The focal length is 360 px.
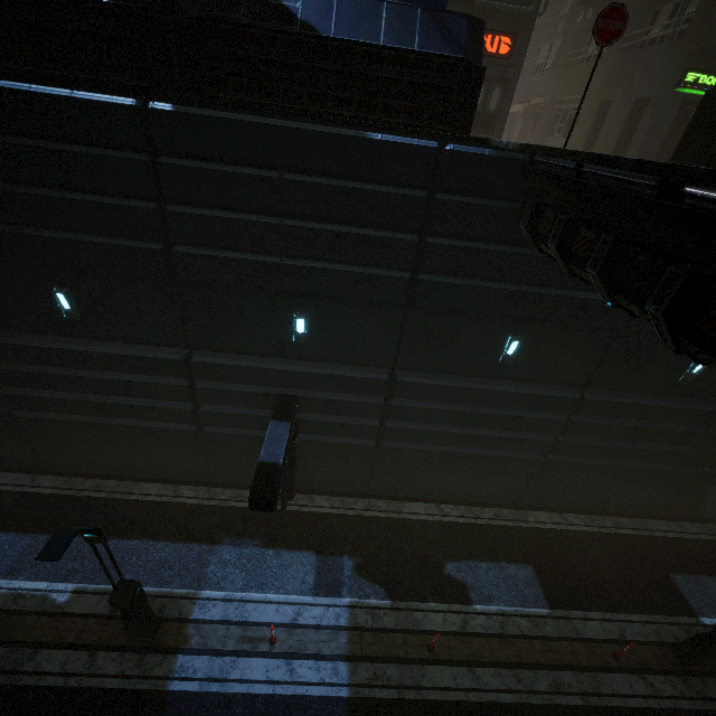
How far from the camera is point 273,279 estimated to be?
8.92 m

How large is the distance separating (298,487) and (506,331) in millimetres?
9386

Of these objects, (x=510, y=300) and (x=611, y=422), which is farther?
(x=611, y=422)

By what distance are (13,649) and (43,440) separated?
600 cm

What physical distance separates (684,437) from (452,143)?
1229cm

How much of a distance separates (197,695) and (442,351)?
10.7 metres

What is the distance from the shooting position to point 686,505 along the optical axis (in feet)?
47.3

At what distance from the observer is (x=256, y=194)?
7848 millimetres

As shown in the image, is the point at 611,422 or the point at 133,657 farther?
the point at 611,422

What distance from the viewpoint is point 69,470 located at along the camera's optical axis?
13211 mm

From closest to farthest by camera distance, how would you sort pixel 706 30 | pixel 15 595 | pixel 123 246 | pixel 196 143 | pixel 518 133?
pixel 196 143
pixel 123 246
pixel 15 595
pixel 706 30
pixel 518 133

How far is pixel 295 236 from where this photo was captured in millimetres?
8352

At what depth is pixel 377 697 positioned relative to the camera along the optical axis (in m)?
9.12

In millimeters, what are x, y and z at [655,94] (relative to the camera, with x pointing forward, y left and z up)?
(16531, -13716, 12166)

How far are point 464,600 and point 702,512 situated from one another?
37.3ft

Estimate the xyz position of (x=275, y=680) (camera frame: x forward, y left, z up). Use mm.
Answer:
(9164, 2105, -8262)

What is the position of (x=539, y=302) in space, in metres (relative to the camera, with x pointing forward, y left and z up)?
(9.27, -4.71, 1.43)

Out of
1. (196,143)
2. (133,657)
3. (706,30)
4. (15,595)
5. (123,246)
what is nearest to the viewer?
(196,143)

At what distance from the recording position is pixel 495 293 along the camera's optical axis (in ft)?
30.0

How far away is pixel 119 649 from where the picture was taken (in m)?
9.33

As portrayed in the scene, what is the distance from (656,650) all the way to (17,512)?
20.6 m

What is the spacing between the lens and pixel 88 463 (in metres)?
13.0

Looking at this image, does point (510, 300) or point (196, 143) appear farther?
point (510, 300)
